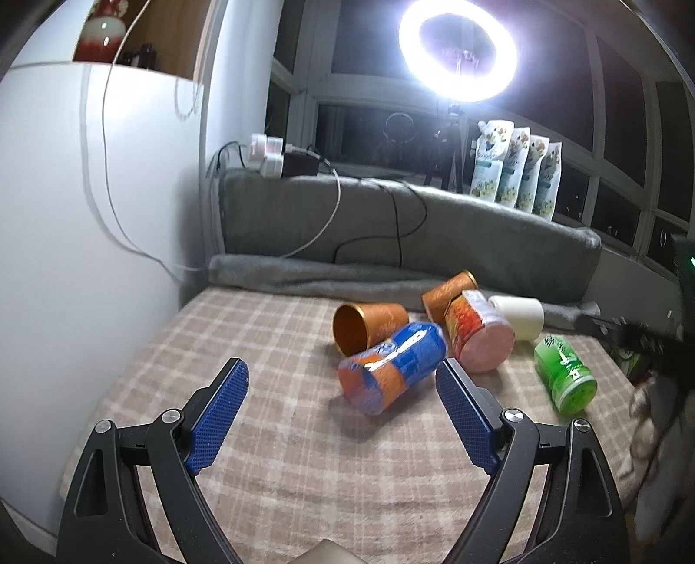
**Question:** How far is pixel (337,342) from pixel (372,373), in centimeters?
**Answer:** 11.5 centimeters

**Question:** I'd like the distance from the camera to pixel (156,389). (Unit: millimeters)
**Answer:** 221 millimeters

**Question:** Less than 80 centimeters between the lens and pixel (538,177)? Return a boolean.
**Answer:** true

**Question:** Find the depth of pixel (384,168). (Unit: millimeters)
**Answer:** 1075 millimeters

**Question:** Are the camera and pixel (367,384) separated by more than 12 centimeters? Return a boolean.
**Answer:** true

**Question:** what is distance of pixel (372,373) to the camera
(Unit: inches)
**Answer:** 8.5 inches

